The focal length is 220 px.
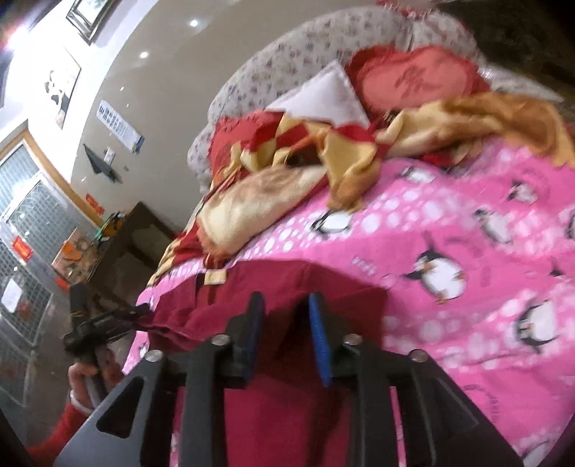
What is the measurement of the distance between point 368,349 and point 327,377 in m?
0.018

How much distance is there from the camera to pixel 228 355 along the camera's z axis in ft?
0.235

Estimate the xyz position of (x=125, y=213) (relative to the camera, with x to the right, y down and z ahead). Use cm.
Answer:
(-152.0, -26.2, 165.9)

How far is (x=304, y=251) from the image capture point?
230 mm

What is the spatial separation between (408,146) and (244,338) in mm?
309

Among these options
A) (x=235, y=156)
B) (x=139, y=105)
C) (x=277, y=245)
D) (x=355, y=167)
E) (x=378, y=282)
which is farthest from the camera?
(x=139, y=105)

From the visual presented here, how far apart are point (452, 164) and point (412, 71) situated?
0.406 m

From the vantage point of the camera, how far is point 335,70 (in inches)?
20.19

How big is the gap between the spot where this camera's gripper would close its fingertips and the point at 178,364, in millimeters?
78

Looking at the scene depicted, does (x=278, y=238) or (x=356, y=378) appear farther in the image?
(x=278, y=238)

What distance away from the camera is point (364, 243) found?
19.2 cm

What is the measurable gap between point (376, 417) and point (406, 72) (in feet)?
2.338

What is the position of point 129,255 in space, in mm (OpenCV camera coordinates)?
(-1855, 168, 2098)

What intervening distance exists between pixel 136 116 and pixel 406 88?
150.4 cm

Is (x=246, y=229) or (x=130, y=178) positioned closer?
(x=246, y=229)

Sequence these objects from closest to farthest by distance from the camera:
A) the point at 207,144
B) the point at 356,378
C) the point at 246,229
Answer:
the point at 356,378
the point at 246,229
the point at 207,144

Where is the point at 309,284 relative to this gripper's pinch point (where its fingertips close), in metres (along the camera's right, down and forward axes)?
(0.017, 0.000, 0.055)

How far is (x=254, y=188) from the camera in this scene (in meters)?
0.311

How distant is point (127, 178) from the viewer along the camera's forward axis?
1415 millimetres

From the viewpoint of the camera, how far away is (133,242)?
6.559ft

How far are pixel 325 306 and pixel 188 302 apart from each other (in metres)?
0.286

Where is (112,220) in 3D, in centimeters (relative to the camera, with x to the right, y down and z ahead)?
(-152.4, -18.6, 146.7)

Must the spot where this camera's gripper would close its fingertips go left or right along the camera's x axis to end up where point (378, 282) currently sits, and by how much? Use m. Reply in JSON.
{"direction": "right", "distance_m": 0.075}

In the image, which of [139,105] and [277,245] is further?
[139,105]

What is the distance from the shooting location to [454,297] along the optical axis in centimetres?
12.9

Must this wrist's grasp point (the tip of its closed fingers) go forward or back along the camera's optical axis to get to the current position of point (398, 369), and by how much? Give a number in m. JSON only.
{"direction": "back", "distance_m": 0.069}

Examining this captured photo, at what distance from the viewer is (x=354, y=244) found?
0.198 meters
